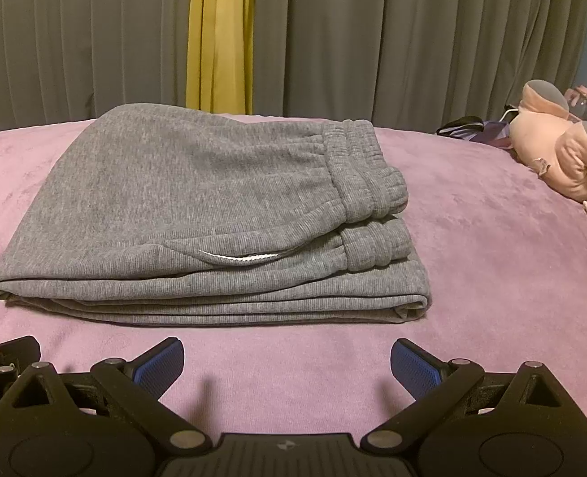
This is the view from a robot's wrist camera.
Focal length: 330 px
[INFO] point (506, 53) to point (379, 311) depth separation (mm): 907
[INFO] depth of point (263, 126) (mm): 357
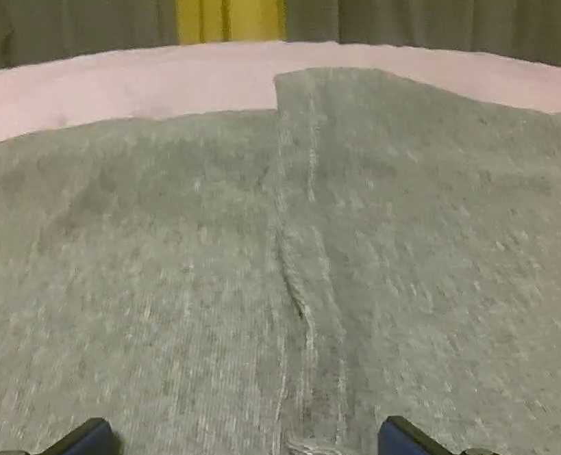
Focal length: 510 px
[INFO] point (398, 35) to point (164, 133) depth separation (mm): 970
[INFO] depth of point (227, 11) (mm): 1153
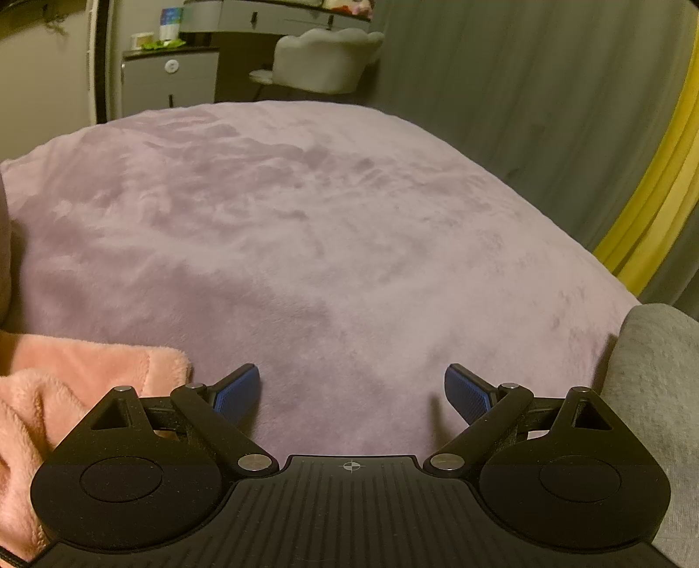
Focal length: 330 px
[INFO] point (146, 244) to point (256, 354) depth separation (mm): 29
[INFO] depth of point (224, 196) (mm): 278
